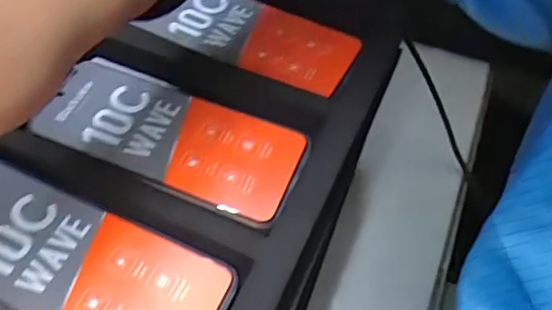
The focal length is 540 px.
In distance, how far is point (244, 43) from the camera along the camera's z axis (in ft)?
1.319

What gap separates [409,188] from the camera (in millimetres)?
533

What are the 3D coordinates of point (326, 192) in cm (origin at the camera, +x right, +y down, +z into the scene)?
(2.7, 2.2, 31.4)

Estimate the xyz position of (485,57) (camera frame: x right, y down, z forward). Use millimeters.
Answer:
(218, -102, 647)

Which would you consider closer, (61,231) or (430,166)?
(61,231)

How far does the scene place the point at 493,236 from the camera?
0.883ft

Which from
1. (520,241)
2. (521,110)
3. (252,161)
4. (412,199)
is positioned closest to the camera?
(520,241)

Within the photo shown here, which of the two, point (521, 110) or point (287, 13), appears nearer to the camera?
point (287, 13)

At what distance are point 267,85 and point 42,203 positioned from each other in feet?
0.556

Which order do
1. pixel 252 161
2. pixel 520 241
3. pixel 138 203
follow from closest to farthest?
pixel 520 241, pixel 138 203, pixel 252 161

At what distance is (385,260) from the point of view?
0.472 meters

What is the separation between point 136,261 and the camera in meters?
0.281

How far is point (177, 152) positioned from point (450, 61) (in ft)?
1.281

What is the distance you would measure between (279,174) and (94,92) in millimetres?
141

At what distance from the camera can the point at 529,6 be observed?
0.319 m

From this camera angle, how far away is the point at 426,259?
47.9cm

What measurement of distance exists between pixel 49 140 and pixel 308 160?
0.536ft

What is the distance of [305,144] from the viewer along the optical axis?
34.6cm

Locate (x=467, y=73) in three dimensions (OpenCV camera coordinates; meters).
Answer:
(0.197, -0.084, 0.634)

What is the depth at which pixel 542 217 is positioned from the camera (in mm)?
258

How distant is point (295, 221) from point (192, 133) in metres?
0.090

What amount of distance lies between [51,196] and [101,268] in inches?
2.28

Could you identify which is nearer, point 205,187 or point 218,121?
point 205,187
